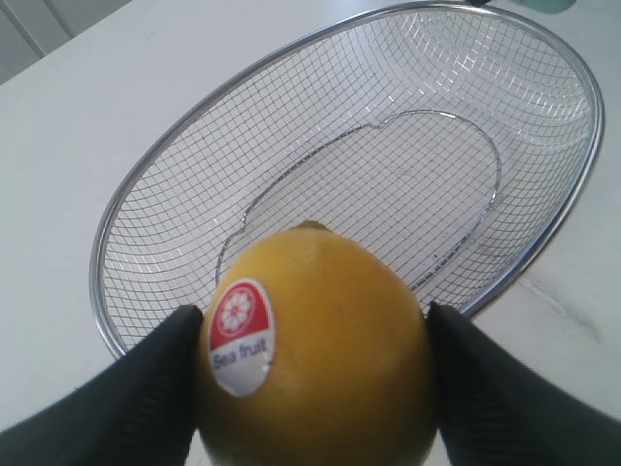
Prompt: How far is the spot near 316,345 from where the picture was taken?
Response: 9.0 cm

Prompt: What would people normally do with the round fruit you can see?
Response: Eat it

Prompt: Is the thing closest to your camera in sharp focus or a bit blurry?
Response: A bit blurry

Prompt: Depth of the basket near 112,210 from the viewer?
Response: 27.5 cm

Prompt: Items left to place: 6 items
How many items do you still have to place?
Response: 6 items

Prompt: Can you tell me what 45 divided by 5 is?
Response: 9

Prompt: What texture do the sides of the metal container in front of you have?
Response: They are a fine wire mesh.

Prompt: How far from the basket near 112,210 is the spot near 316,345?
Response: 21.9 cm

